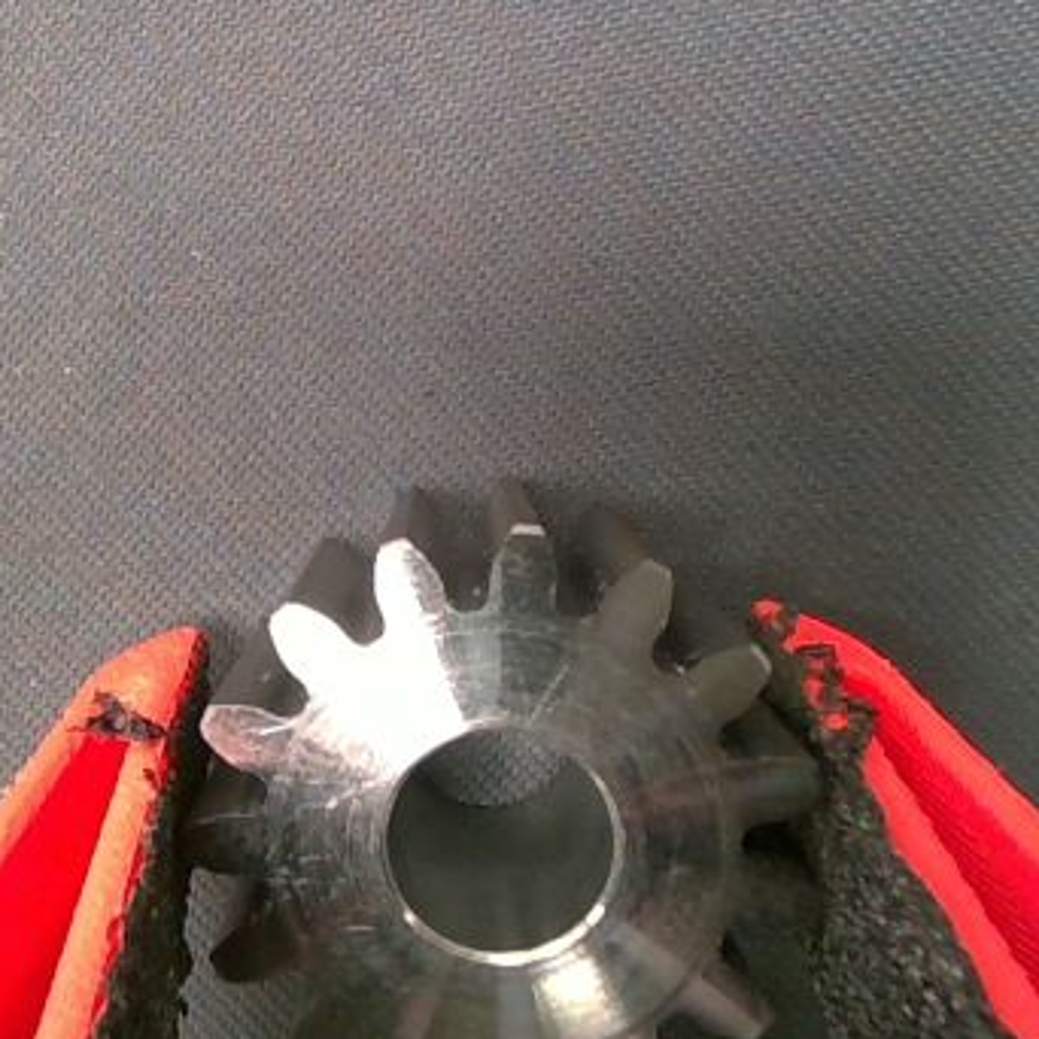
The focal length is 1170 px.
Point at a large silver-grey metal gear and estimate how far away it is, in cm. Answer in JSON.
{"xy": [514, 943], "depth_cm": 7.4}
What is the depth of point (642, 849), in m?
0.07
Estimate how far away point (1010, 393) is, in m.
0.10
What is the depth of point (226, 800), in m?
0.08
